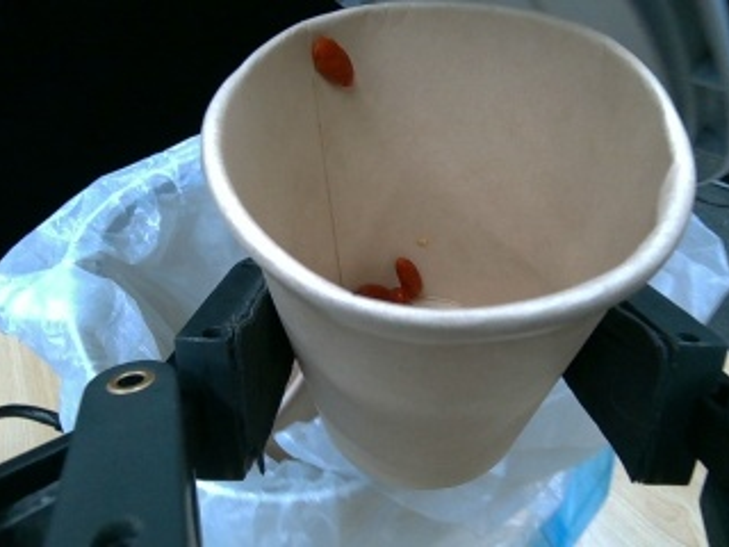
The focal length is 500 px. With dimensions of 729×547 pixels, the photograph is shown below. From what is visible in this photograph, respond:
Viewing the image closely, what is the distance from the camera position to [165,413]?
62mm

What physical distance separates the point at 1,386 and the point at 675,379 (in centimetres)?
53.5

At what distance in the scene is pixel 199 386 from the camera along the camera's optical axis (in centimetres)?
7.3

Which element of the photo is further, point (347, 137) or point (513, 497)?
point (513, 497)

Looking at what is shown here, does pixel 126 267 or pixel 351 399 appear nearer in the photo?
pixel 351 399

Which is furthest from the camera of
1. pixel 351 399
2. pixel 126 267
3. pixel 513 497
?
pixel 126 267

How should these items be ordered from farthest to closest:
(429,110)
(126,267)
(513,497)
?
(126,267), (513,497), (429,110)

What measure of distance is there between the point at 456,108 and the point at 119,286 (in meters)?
0.154

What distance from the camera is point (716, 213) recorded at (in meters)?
1.552

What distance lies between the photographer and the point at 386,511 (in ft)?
0.409

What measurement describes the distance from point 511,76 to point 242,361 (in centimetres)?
6.8

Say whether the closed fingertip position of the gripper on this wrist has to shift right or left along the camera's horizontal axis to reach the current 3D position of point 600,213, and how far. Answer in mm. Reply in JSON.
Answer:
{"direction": "right", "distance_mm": 26}

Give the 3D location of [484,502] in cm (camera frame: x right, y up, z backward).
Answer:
(3.2, -6.1, -13.1)

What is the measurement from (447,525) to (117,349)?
0.117m

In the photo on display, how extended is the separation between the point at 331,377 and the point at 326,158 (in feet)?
0.154

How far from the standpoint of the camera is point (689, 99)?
0.113m

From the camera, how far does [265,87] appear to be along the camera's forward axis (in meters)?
0.079

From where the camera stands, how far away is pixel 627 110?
0.073 meters

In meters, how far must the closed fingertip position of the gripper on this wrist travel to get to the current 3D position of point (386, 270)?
0.032

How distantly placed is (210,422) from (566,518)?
186mm

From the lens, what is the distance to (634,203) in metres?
0.072

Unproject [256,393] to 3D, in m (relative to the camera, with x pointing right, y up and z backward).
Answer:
(-0.017, -0.019, -0.078)

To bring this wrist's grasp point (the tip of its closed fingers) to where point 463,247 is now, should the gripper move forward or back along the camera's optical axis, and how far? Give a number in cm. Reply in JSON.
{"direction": "forward", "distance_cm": 2.0}

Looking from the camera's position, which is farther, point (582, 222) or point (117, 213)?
point (117, 213)

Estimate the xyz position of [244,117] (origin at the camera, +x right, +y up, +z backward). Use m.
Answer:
(-0.018, 0.023, -0.075)

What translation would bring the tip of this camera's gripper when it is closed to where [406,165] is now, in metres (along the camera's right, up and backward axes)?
(-0.004, 0.031, -0.001)

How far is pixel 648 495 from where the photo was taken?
13.45 inches
